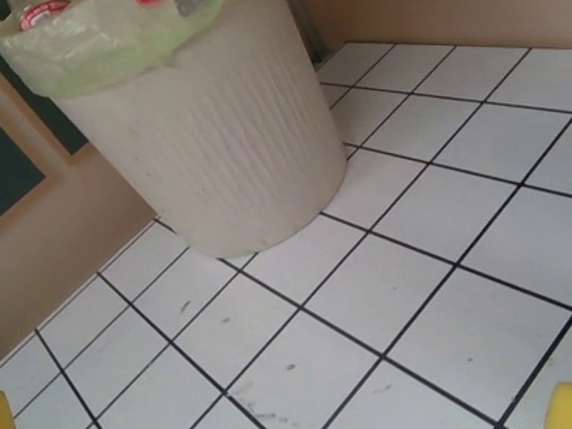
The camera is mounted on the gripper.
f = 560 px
From the viewpoint of this photo, the white tiled counter at pixel [493, 218] is 48.5 centimetres away.
The point at [241, 21] is at a depth of 45.5 centimetres.
A straight line from the point at [19, 4] to the pale plastic bag at pixel [104, 54] would be 21.4 centimetres long.
The distance from the camera to the pale plastic bag at pixel [104, 54] is 41.9 centimetres.
Going straight from the point at [456, 239] to the white tiled counter at pixel [493, 218] covers 3.6 centimetres.
The estimated depth of the point at [19, 4] from the camera is 55.8 centimetres.
As far as I can tell, the point at [290, 60] is 52.0 centimetres from the camera.
